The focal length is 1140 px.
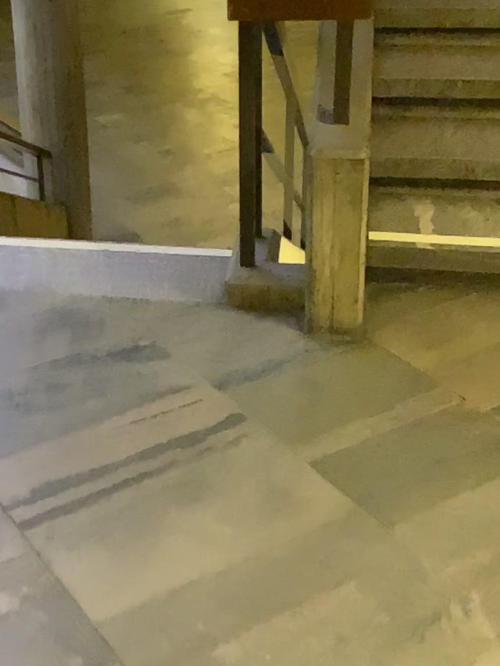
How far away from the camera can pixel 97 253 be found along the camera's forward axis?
3.31 meters

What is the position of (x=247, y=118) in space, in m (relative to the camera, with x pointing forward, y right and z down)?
(2.91, 0.00, -0.55)

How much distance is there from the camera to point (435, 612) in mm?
2061

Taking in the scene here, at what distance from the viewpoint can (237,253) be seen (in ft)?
10.2

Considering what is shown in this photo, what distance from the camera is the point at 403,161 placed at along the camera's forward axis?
3391mm

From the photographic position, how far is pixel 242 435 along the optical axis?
2518 millimetres

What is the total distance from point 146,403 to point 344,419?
45 cm

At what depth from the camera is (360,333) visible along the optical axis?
290 centimetres

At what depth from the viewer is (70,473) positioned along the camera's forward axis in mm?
2384

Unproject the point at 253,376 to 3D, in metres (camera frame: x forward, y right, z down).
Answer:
(2.73, 0.01, 0.10)

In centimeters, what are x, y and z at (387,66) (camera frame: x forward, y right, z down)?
(369, 45, -87)

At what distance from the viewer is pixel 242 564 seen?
2.15 meters

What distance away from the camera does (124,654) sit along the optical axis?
1.95 m
